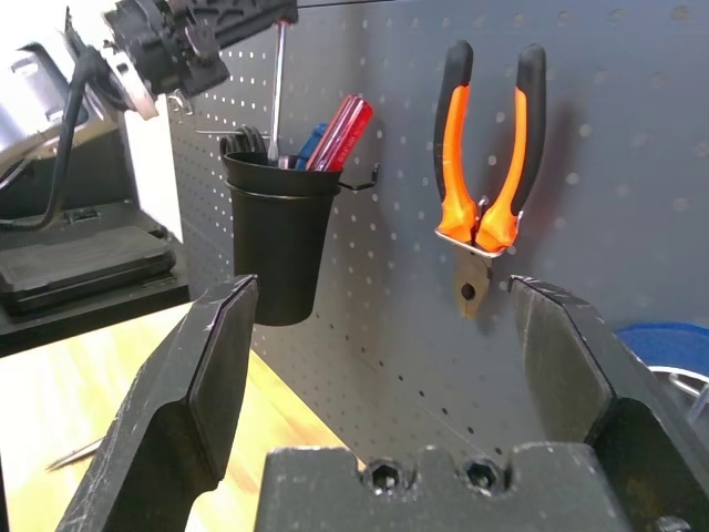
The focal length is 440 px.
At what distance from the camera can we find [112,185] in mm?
1433

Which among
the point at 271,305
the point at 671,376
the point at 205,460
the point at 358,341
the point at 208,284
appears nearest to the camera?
the point at 205,460

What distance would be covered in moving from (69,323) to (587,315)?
3.237 feet

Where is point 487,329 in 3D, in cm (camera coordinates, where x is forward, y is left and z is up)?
(28.9, -9.0, -4.4)

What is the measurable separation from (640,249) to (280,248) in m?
0.21

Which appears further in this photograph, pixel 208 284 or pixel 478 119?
pixel 208 284

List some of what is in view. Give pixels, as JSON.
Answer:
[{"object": "shaft", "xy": [276, 95]}]

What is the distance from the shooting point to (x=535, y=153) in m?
0.21

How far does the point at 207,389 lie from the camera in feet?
0.28

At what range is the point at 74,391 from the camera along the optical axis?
52.7 cm

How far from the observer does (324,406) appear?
0.49 metres

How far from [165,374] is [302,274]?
23.7 centimetres

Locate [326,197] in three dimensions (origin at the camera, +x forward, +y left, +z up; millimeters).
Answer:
(302, 17, 45)

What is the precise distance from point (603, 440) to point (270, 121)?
0.42m

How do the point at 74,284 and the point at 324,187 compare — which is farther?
the point at 74,284

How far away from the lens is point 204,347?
8.8 cm

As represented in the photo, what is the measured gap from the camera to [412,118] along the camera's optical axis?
300mm

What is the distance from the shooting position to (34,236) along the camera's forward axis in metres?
1.13
